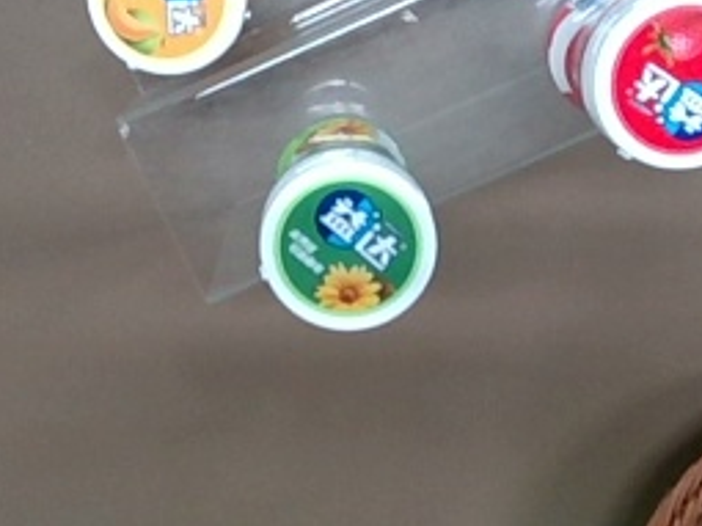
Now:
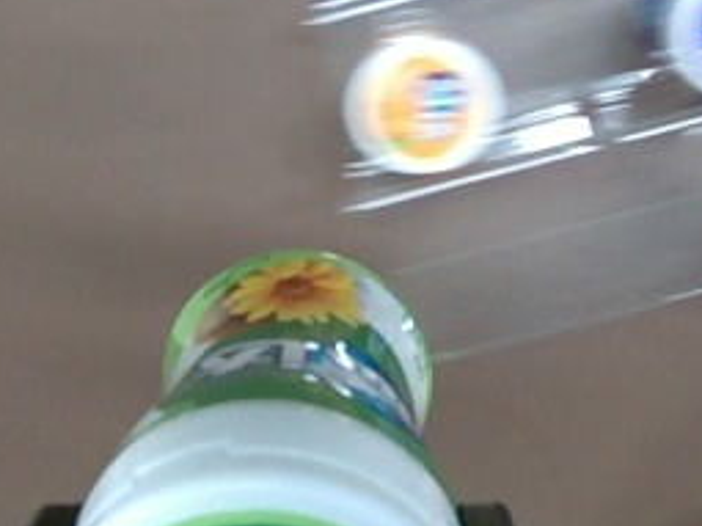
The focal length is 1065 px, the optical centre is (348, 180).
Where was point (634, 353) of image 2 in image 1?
[513, 247]
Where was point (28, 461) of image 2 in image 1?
out of view
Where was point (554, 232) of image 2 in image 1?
[403, 130]
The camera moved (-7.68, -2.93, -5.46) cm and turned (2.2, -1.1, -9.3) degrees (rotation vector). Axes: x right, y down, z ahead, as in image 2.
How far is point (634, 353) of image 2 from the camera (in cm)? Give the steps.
In image 1: (513, 247)
Lens distortion: small
With the camera's turn undone = (513, 247) rotated by (-2.2, 1.1, 9.3) degrees = (518, 316)
Parallax in x = 518 - 634 = -116 px
Pixels from centre = 518 - 348 = 170 px
Depth = (focal length * move right - pixels from centre * move ahead) / parallax = (1065 * (-7.68) - 170 * (-5.46)) / (-116) = (-8179.2 - (-928.2)) / (-116) = -7251 / (-116) = 62.5 cm
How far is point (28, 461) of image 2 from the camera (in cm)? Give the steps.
In image 1: out of view, so can't triangulate
Depth ≈ 64.5 cm
